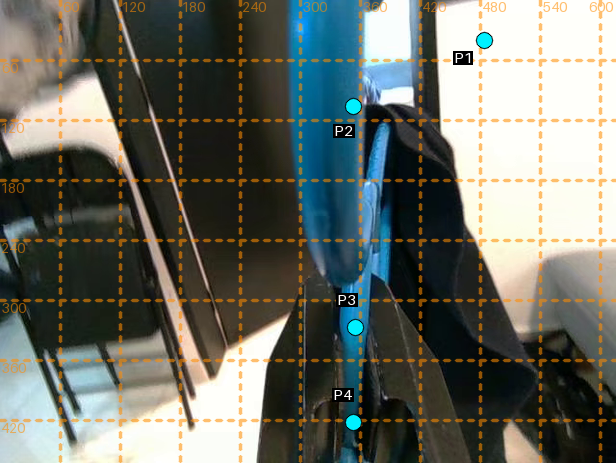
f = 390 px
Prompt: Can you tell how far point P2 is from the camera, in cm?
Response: approximately 7 cm

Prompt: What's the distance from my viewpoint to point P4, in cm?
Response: approximately 7 cm

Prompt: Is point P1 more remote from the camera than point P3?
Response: yes

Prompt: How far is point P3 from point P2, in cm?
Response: approximately 4 cm

